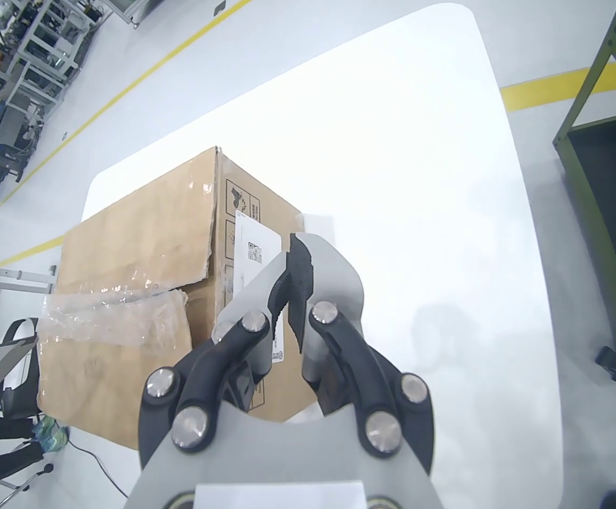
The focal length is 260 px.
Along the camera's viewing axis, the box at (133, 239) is 24.7 cm out.
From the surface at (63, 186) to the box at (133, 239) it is 339.2 cm.
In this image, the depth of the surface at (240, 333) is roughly 7.9 cm.
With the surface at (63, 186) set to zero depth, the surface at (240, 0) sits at -81.4 cm.
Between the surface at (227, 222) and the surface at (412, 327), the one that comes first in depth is the surface at (227, 222).
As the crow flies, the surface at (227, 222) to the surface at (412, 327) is 20.7 cm.
